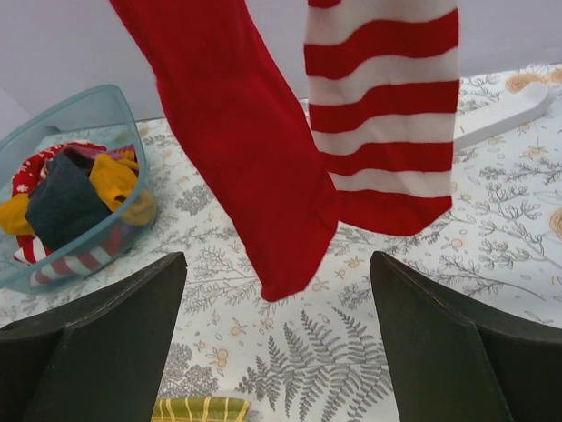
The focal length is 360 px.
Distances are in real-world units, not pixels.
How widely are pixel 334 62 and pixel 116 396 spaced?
0.142m

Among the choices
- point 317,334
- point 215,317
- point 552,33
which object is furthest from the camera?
point 552,33

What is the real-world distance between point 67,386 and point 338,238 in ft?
1.031

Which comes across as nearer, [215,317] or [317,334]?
[317,334]

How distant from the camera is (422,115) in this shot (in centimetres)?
16.5

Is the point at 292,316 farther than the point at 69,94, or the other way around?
the point at 69,94

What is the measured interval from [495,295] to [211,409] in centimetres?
24.2

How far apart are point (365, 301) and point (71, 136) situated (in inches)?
26.09

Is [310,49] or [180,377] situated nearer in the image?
[310,49]

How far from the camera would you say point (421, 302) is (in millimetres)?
96

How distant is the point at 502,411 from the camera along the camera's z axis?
0.064 m

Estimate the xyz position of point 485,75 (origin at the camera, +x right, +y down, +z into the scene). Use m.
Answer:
(0.257, -0.171, 0.448)

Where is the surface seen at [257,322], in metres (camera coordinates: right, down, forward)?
(-0.022, 0.105, 0.336)

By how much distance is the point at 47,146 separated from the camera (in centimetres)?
71.0

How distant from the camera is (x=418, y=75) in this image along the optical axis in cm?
15.5

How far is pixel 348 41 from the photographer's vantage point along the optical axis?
5.77 inches

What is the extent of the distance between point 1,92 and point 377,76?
0.827 m

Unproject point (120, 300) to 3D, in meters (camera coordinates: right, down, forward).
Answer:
(-0.042, 0.023, 0.092)

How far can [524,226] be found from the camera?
314 mm

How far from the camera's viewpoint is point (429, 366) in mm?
90

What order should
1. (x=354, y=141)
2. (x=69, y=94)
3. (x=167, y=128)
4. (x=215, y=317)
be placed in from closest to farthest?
(x=354, y=141) < (x=215, y=317) < (x=167, y=128) < (x=69, y=94)

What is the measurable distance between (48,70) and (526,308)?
787 mm

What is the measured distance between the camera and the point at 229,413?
0.265m
